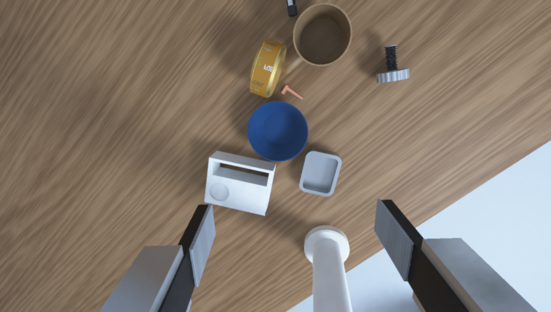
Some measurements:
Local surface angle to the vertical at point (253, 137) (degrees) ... 28°
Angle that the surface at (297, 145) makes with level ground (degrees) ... 61°
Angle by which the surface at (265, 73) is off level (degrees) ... 7°
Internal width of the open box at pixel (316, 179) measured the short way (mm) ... 52 millimetres
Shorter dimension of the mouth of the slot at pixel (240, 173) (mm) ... 27 millimetres
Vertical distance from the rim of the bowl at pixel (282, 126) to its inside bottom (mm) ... 36 millimetres
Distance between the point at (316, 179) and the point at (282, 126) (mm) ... 119 millimetres
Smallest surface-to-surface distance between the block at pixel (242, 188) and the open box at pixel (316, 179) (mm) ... 51 millimetres
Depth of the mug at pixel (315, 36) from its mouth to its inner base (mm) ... 70 millimetres
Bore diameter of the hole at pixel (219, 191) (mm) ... 38 millimetres
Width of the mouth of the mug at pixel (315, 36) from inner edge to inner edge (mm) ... 77 millimetres
